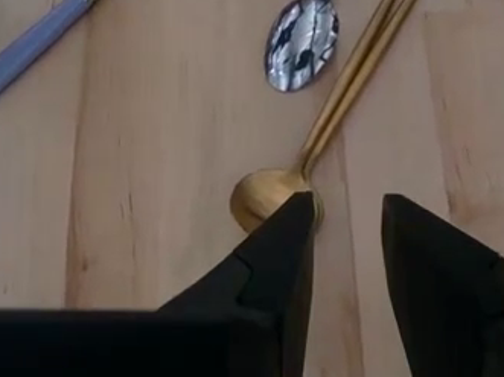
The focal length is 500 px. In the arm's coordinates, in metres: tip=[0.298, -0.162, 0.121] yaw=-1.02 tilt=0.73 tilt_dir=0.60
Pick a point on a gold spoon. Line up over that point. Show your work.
Gold spoon: at (343, 85)
Where the gripper would land: (345, 280)
Error right in the picture ≈ 0.001 m
Error up in the picture ≈ 0.094 m
Picture right, in the arm's axes = (cos(yaw), sin(yaw)) = (cos(-1.02), sin(-1.02)) = (0.523, -0.852)
Picture up, in the arm's axes = (-sin(yaw), cos(yaw)) = (0.852, 0.523)
Move = error right × picture right + error up × picture up = 0.001 × (0.523, -0.852) + 0.094 × (0.852, 0.523) = (0.081, 0.048) m
New position = tip + move = (0.298, -0.162) + (0.081, 0.048) = (0.379, -0.114) m
Distance to move = √(0.081² + 0.048²) = 0.094 m
Lined up to begin with (within 0.02 m)? 0.094 ≥ 0.02, so no
